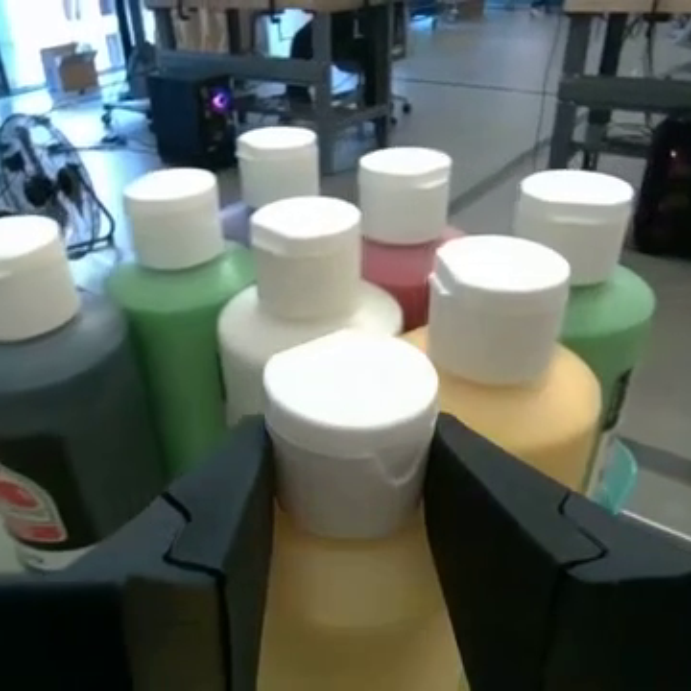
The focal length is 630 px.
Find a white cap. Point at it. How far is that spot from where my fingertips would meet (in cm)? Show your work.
Where the fingertips would meet: at (360, 445), depth ≈ 10.9 cm
White cap: at (574, 204), depth ≈ 15.1 cm
Ahead = object depth - fingertip depth = 15.1 - 10.9 = 4.2 cm
Right of the fingertips ≈ 5.6 cm
Down from the fingertips ≈ -5.1 cm
Total distance = √(ahead² + right² + down²) = √(4.2² + 5.6² + (-5.1)²) = 8.7 cm
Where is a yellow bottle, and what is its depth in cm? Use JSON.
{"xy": [519, 386], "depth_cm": 12.6}
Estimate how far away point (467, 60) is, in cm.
503.5
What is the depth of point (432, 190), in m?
0.179
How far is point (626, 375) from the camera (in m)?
0.166
